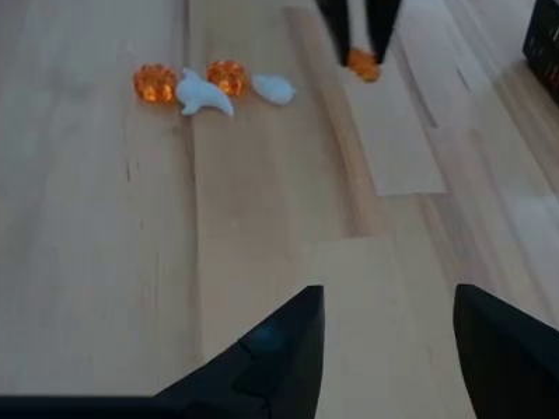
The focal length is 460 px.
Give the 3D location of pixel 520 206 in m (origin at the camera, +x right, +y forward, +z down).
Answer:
(0.138, 0.245, -0.002)

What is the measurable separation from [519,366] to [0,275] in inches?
7.72

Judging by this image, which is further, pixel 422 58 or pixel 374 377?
pixel 422 58

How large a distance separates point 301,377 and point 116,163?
0.611 feet

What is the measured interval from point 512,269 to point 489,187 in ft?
0.182

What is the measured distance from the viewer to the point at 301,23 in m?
0.329

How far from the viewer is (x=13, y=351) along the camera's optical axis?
0.587 feet

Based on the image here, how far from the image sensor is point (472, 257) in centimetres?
22.1

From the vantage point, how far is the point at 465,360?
91 mm

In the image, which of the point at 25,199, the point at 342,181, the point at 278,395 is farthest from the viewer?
the point at 342,181

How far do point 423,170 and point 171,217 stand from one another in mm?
139

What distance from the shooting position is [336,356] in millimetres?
186

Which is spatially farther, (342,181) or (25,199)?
(342,181)

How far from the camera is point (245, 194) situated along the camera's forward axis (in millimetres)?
233

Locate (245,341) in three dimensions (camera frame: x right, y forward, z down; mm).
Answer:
(-5, 76, 22)

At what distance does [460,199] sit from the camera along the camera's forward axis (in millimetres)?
244

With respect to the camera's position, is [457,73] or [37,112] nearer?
[37,112]

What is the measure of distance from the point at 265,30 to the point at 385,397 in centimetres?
24.9

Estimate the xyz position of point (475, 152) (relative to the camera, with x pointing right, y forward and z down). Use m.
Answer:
(0.121, 0.269, -0.036)

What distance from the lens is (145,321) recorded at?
0.621 feet

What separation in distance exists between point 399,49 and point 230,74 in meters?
0.131

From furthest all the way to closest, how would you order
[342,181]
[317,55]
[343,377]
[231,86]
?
1. [317,55]
2. [231,86]
3. [342,181]
4. [343,377]

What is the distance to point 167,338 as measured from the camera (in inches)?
7.31
